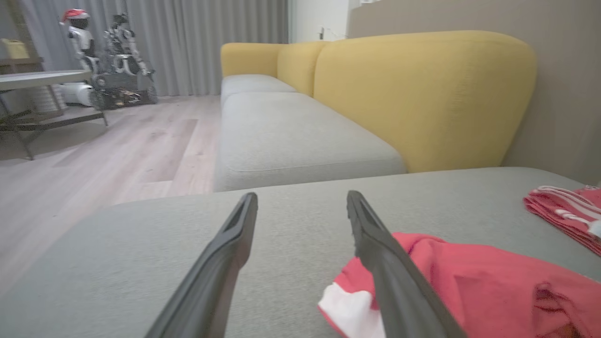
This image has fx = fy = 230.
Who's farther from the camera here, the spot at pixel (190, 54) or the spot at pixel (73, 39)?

spot at pixel (190, 54)

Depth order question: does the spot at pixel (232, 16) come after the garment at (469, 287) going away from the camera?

yes

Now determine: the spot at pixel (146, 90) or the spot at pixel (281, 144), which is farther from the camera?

spot at pixel (146, 90)

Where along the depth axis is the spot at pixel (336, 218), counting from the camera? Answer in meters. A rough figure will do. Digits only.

0.3

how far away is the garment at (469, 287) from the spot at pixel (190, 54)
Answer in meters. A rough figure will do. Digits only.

3.9

